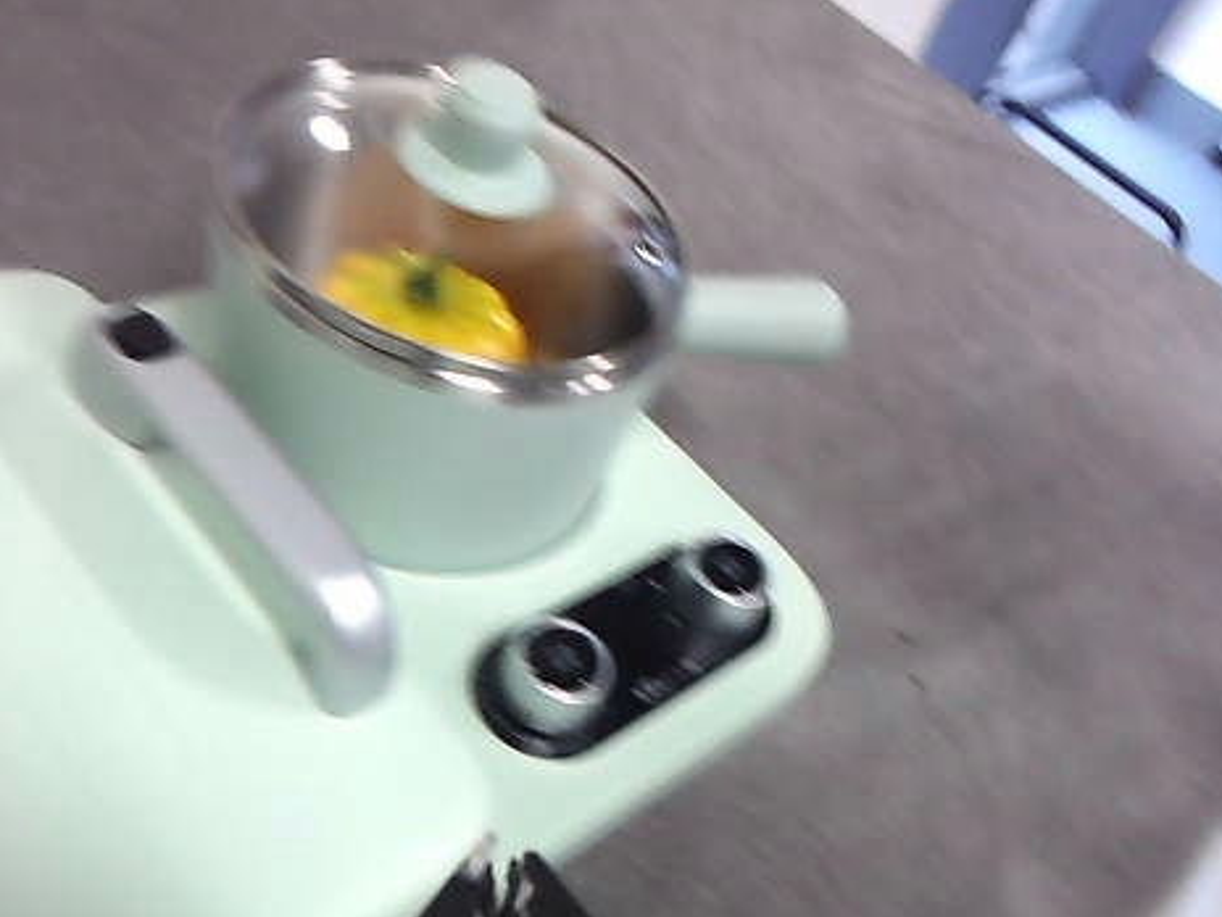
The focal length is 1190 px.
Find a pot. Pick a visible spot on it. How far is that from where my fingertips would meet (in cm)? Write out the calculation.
Where the fingertips would meet: pixel (511, 894), depth ≈ 12.3 cm
Pot: pixel (456, 454), depth ≈ 36.3 cm
Forward = object depth − fingertip depth = 36.3 − 12.3 = 24.0 cm
Right of the fingertips ≈ -1.5 cm
Down from the fingertips ≈ -7.6 cm
Distance = √(forward² + right² + down²) = √(24.0² + (-1.5)² + (-7.6)²) = 25.2 cm
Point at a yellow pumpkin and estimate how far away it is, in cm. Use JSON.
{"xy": [420, 296], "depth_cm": 40.2}
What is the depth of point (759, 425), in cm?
60.4
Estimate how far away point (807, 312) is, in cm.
46.2
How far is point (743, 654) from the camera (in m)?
0.419
